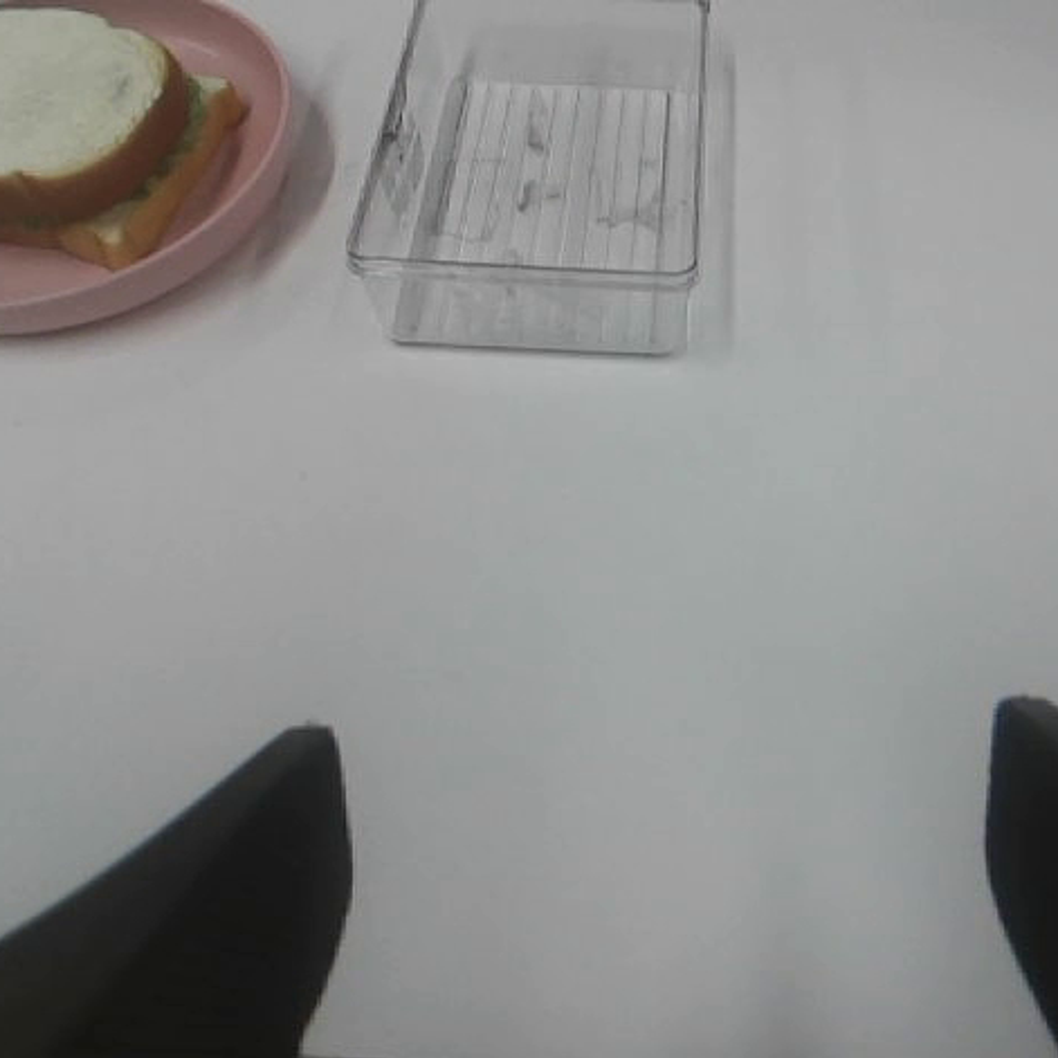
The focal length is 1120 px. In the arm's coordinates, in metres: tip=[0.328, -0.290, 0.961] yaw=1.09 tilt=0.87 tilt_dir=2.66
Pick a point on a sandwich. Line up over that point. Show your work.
Sandwich: pixel (75, 133)
Going straight down, the gripper lands at: (626, 1000)
Gap right in the picture ≈ -0.219 m
Gap up in the picture ≈ 0.311 m
Picture right, in the arm's axes = (cos(yaw), sin(yaw)) = (cos(1.09), sin(1.09)) = (0.462, 0.887)
Picture up, in the arm's axes = (-sin(yaw), cos(yaw)) = (-0.887, 0.462)
Move = gap right × picture right + gap up × picture up = -0.219 × (0.462, 0.887) + 0.311 × (-0.887, 0.462) = (-0.377, -0.051) m
Target = tip + move = (0.328, -0.290) + (-0.377, -0.051) = (-0.049, -0.341) m
Length of the move = √((-0.377)² + (-0.051)²) = 0.380 m
Lined up before the move (within 0.02 m)? 0.380 ≥ 0.02, so no
